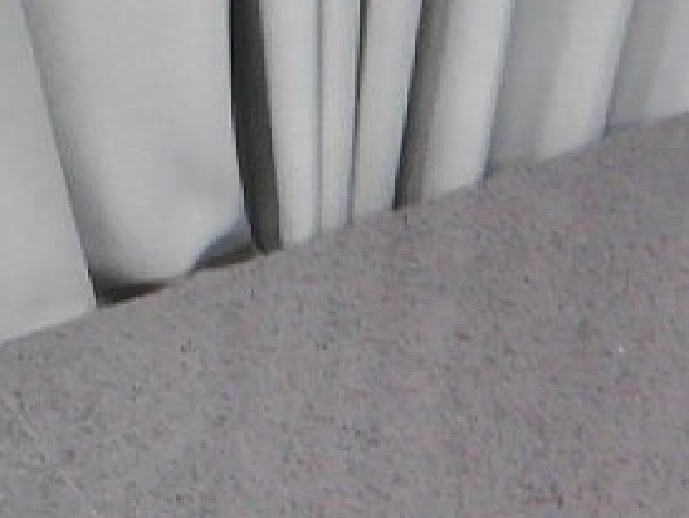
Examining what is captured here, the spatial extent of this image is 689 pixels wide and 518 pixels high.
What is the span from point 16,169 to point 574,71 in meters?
0.367

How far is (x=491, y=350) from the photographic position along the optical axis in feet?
2.007

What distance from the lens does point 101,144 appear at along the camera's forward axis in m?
0.601

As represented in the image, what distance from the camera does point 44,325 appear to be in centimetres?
59.7

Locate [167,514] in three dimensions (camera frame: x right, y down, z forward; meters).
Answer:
(-0.070, 0.102, 0.512)

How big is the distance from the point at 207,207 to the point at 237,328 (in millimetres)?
82

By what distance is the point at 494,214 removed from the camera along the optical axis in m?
0.714

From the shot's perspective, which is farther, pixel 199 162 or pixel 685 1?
pixel 685 1

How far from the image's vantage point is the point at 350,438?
1.822 feet

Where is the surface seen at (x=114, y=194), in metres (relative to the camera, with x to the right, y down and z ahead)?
(-0.109, -0.031, 0.622)

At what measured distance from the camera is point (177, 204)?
0.649m

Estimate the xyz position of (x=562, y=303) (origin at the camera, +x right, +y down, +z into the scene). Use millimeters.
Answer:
(115, 23, 649)

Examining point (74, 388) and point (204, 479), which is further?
point (74, 388)

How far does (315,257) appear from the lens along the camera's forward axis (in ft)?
2.174

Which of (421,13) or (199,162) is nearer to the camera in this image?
(199,162)

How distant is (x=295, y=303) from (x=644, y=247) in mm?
211

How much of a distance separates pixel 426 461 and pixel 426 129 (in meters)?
0.243

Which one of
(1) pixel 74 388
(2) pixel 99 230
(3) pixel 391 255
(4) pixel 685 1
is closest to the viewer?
(1) pixel 74 388

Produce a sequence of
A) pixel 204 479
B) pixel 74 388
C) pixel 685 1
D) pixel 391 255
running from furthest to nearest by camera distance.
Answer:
pixel 685 1 > pixel 391 255 > pixel 74 388 > pixel 204 479

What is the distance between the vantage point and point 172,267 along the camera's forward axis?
0.669 m

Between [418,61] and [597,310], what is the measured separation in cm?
17.7

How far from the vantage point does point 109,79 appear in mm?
583

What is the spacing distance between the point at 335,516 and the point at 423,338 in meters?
0.127
